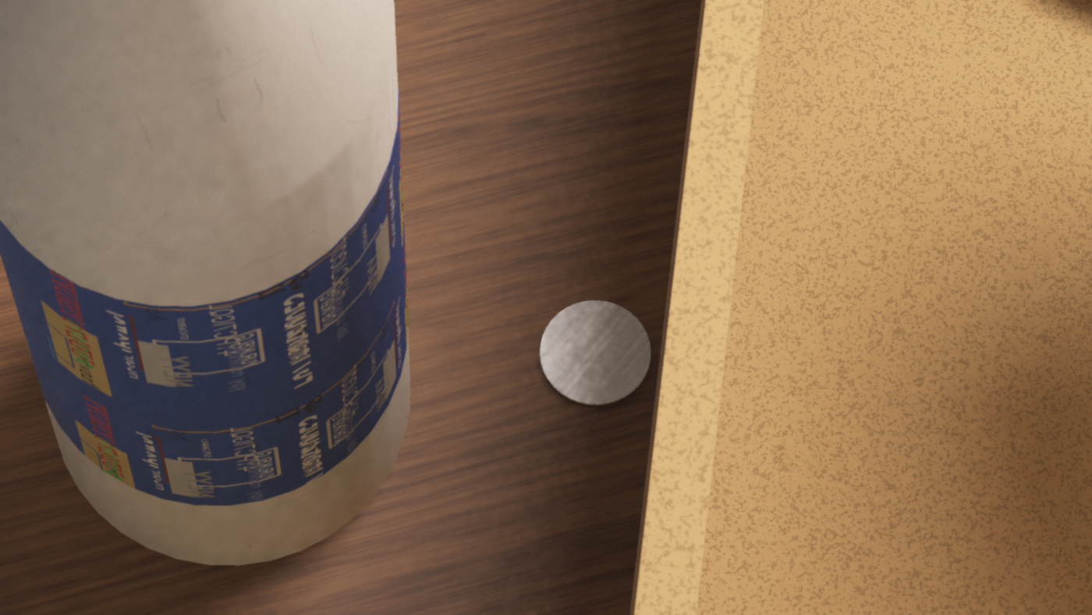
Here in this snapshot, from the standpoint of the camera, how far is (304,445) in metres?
0.757

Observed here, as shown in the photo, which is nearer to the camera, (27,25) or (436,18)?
(27,25)

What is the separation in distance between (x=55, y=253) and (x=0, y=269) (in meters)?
0.174

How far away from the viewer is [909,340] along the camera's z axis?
32.70 inches

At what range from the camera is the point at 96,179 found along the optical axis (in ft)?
2.078

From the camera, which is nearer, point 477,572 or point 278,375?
point 278,375

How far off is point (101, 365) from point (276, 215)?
0.077 meters

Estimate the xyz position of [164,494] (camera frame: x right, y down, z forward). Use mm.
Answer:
(-76, 37, 773)

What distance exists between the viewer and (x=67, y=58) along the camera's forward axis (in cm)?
61.7

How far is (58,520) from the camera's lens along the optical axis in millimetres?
816

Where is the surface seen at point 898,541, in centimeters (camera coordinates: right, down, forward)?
(7.4, 4.9, 81.4)

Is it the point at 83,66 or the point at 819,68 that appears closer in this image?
the point at 83,66

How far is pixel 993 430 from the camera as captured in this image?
0.824m

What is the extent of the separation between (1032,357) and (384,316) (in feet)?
0.531

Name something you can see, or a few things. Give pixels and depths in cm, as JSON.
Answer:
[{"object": "coin", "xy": [595, 353], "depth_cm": 82.9}]

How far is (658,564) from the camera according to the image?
63.7cm

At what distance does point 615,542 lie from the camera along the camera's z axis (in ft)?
2.678

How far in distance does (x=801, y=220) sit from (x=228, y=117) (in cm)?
24.0
